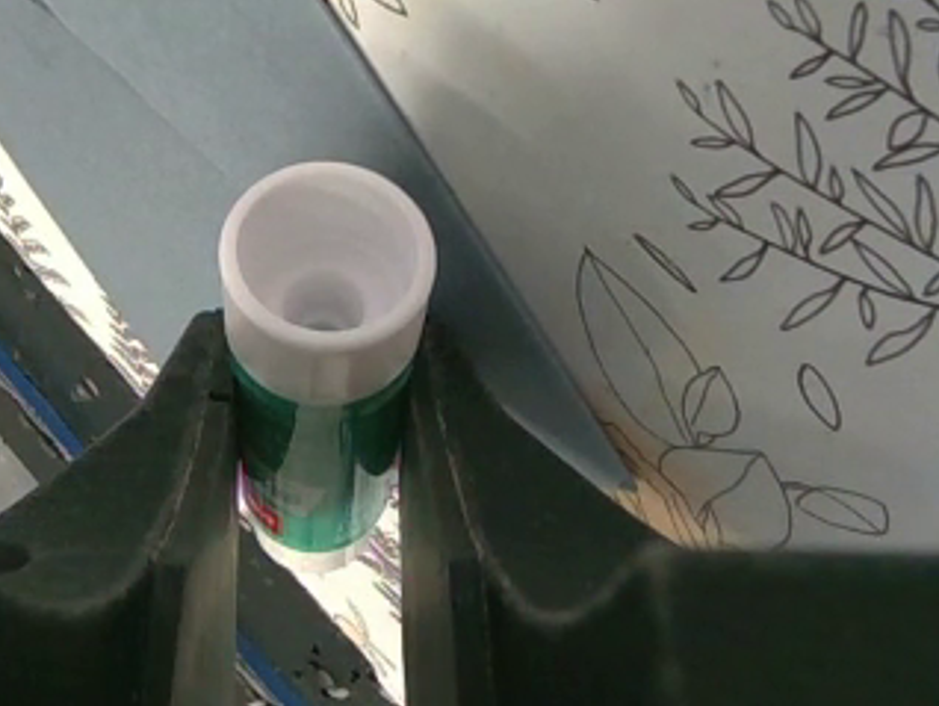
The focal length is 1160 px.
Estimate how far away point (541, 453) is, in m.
0.096
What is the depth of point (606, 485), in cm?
14.3
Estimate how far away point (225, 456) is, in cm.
9.7
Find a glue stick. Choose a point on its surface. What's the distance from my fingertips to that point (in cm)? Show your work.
Where the fingertips would meet: at (332, 337), depth ≈ 14.9 cm
Glue stick: at (326, 249), depth ≈ 11.4 cm
Forward = object depth - fingertip depth = 11.4 - 14.9 = -3.5 cm
Right of the fingertips ≈ 0.0 cm
Down from the fingertips ≈ -1.3 cm
Straight-line distance = √(forward² + right² + down²) = √((-3.5)² + 0.0² + (-1.3)²) = 3.7 cm
